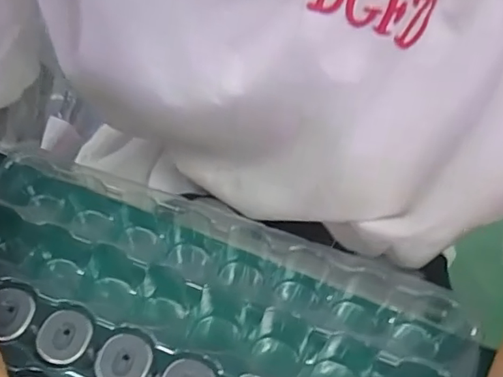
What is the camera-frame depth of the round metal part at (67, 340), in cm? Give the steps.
Edge pixels: (35, 337), (91, 337)
Physical size across the line of sight ≈ 3.0 cm
Size in pixels = 91 − 35 = 56 px
Focal length ≈ 520 px
Depth = focal length × physical size ÷ size in pixels = 520 × 3.0 ÷ 56 = 27.9 cm
